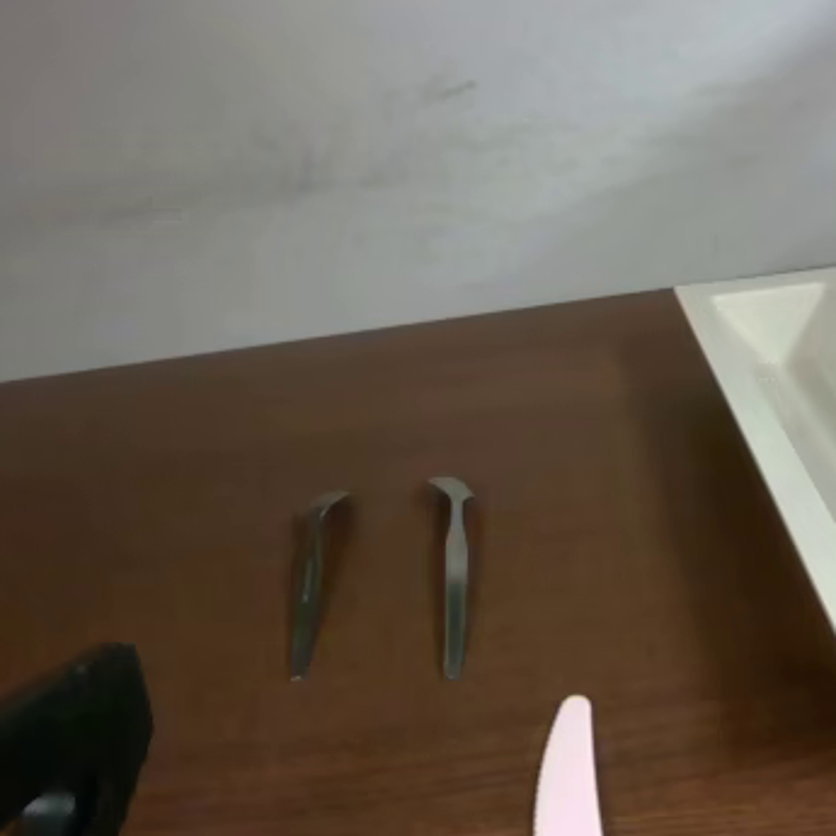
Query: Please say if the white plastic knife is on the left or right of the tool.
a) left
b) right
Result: b
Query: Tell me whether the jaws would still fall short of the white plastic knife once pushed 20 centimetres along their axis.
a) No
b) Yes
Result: a
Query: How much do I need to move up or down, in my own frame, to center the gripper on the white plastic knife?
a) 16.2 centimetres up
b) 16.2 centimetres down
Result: b
